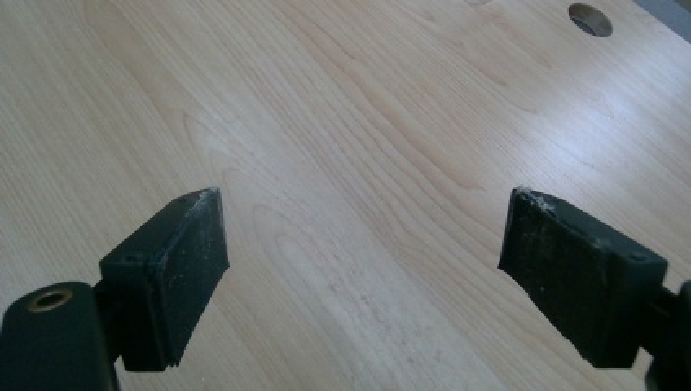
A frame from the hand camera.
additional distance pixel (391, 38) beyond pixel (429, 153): 0.050 m.
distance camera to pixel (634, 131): 0.295 m.
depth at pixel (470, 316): 0.197 m.
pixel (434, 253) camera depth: 0.211 m.
